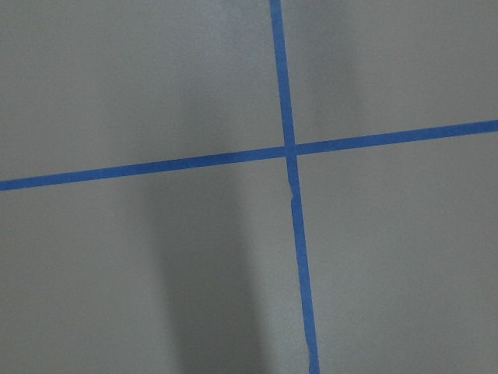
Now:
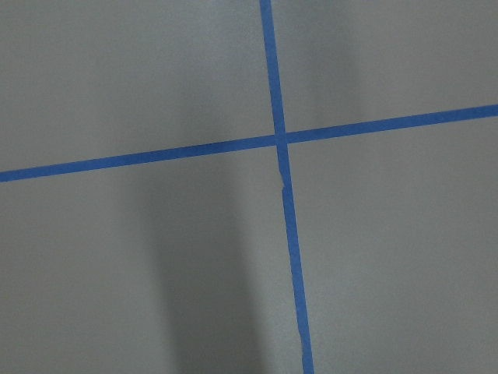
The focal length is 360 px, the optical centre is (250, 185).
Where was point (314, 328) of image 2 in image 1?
[321, 337]
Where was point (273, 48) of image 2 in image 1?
[283, 61]
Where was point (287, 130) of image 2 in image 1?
[297, 142]
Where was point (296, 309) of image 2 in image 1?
[304, 318]
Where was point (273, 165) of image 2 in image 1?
[282, 176]
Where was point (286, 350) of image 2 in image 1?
[293, 358]
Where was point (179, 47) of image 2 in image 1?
[191, 59]
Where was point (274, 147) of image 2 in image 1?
[283, 158]
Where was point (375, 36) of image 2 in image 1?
[384, 50]
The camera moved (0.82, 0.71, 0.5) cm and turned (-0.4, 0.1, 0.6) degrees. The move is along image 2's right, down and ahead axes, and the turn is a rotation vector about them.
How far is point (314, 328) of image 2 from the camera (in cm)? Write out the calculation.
Match in image 1: (321, 337)
Lens distortion: small
With the camera's turn undone = (321, 337) rotated by (0.4, -0.1, -0.6) degrees = (322, 333)
Shift in x = 322 - 314 = 8 px, too small to triangulate
Depth ≈ 33.7 cm
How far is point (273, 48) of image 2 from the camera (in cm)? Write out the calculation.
Match in image 1: (283, 61)
Lens distortion: small
With the camera's turn undone = (283, 61) rotated by (0.4, -0.1, -0.6) degrees = (281, 58)
Shift in y = 58 - 48 = 10 px
Pixels from centre = 58 - 185 = -127 px
Depth = (focal length × move down - pixels from centre × move ahead) / shift = (360 × 0.71 - (-127) × 0.5) / 10 = (255.6 - (-63.5)) / 10 = 319.1 / 10 = 31.9 cm
